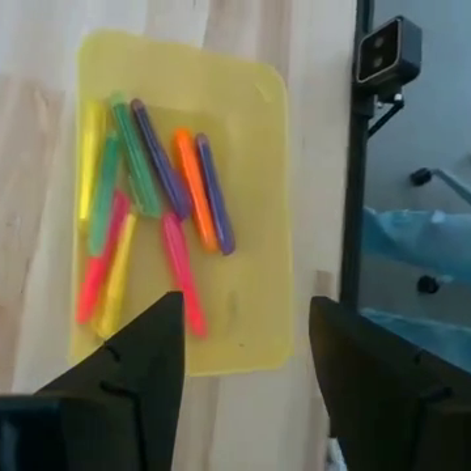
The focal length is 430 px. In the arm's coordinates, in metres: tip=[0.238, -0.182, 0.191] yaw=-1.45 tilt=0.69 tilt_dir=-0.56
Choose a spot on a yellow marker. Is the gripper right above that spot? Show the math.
Yellow marker: at (107, 321)
Spot straight below the gripper: (101, 311)
Offset right in the picture: about 0.004 m
Offset up in the picture: about -0.006 m
Picture right, in the arm's axes = (cos(yaw), sin(yaw)) = (cos(-1.45), sin(-1.45)) = (0.121, -0.993)
Picture up, in the arm's axes = (-sin(yaw), cos(yaw)) = (0.993, 0.121)
Move = offset right * picture right + offset up * picture up = 0.004 * (0.121, -0.993) + (-0.006) * (0.993, 0.121) = (-0.005, -0.005) m
New position = tip + move = (0.238, -0.182) + (-0.005, -0.005) = (0.233, -0.187) m
Length of the move = sqrt((-0.005)^2 + (-0.005)^2) = 0.007 m
Lined up (within 0.02 m)? 0.007 < 0.02, so yes
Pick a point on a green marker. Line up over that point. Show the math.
Green marker: at (145, 194)
Spot straight below the gripper: (101, 311)
Offset right in the picture: about 0.025 m
Offset up in the picture: about 0.078 m
Picture right, in the arm's axes = (cos(yaw), sin(yaw)) = (cos(-1.45), sin(-1.45)) = (0.121, -0.993)
Picture up, in the arm's axes = (-sin(yaw), cos(yaw)) = (0.993, 0.121)
Move = offset right * picture right + offset up * picture up = 0.025 * (0.121, -0.993) + 0.078 * (0.993, 0.121) = (0.080, -0.015) m
New position = tip + move = (0.238, -0.182) + (0.080, -0.015) = (0.318, -0.197) m
Length of the move = sqrt(0.080^2 + (-0.015)^2) = 0.081 m
Lined up to begin with (within 0.02 m)? 0.081 >= 0.02, so no
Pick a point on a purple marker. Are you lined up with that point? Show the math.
Purple marker: at (203, 144)
Spot straight below the gripper: (101, 311)
Offset right in the picture: about 0.065 m
Offset up in the picture: about 0.118 m
Picture right, in the arm's axes = (cos(yaw), sin(yaw)) = (cos(-1.45), sin(-1.45)) = (0.121, -0.993)
Picture up, in the arm's axes = (-sin(yaw), cos(yaw)) = (0.993, 0.121)
Move = offset right * picture right + offset up * picture up = 0.065 * (0.121, -0.993) + 0.118 * (0.993, 0.121) = (0.125, -0.050) m
New position = tip + move = (0.238, -0.182) + (0.125, -0.050) = (0.363, -0.232) m
Length of the move = sqrt(0.125^2 + (-0.050)^2) = 0.135 m
Lined up (within 0.02 m)? 0.135 >= 0.02, so no
